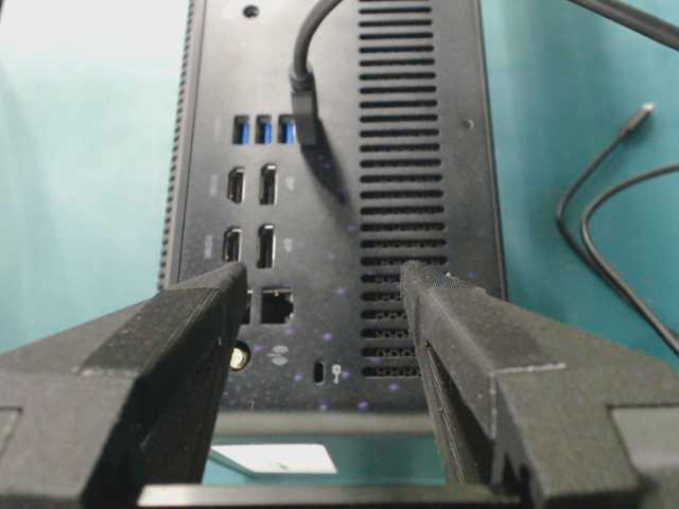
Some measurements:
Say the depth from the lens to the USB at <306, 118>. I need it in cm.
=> 23.5 centimeters
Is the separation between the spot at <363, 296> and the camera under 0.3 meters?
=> yes
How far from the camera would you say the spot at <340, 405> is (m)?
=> 0.216 meters
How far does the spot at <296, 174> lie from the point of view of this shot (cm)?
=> 24.8 centimeters
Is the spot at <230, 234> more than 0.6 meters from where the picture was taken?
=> no
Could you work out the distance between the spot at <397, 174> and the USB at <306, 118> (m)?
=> 0.038 meters
